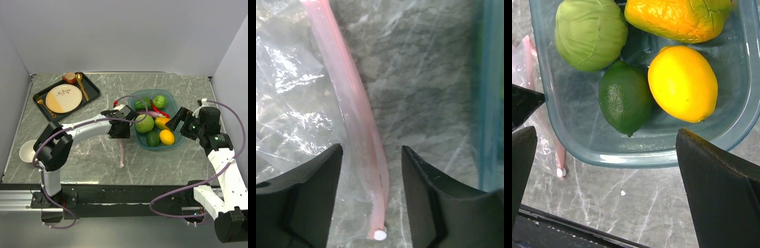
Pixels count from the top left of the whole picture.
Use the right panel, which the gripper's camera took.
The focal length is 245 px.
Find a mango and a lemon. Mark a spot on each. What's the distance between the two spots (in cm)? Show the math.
Mango: pixel (678, 9), depth ≈ 23.4 cm
Lemon: pixel (683, 83), depth ≈ 23.9 cm
Gap in the image plane ≈ 7.2 cm
Depth gap = 23.9 - 23.4 = 0.5 cm
Distance = √(gap in the image plane² + depth gap²) = √(7.2² + 0.5²) = 7.2 cm
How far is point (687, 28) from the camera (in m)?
0.240
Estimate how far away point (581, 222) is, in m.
0.416
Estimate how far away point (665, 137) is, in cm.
32.1
